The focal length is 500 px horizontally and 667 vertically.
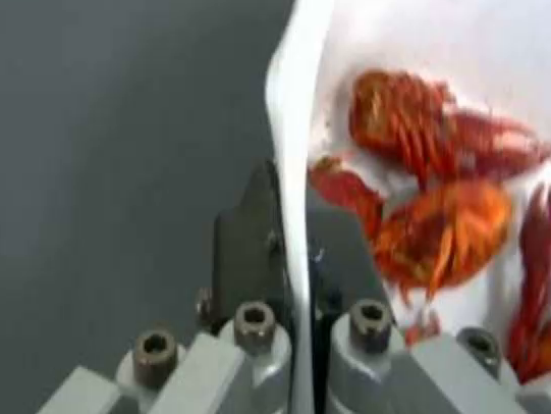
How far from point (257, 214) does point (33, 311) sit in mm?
109

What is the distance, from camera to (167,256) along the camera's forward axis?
0.21m

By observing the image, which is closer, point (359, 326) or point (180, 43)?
point (359, 326)

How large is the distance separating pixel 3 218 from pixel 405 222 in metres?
0.17

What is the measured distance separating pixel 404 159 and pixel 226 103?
3.37 inches

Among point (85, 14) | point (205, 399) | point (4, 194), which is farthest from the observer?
point (85, 14)

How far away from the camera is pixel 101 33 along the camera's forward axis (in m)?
0.24

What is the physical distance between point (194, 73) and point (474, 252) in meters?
0.14

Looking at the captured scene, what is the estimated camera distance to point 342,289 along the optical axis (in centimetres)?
11.4

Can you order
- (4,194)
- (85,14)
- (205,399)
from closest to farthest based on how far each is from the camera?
1. (205,399)
2. (4,194)
3. (85,14)

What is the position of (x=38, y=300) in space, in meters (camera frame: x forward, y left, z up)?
(0.188, 0.094, -0.028)

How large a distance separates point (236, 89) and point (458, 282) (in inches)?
4.79

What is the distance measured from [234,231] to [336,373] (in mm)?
40

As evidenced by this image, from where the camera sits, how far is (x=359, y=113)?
0.720 feet

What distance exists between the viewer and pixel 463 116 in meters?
0.23

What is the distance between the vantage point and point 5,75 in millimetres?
219

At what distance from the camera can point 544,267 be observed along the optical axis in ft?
0.72

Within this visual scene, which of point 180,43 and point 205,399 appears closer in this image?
point 205,399

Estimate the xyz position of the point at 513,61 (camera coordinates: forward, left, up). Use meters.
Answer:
(0.227, -0.105, 0.048)

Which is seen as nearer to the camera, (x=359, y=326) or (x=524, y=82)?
(x=359, y=326)

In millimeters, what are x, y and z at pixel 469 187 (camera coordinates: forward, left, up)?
(219, -82, 7)

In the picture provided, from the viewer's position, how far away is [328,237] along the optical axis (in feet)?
0.41

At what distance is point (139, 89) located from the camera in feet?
0.76
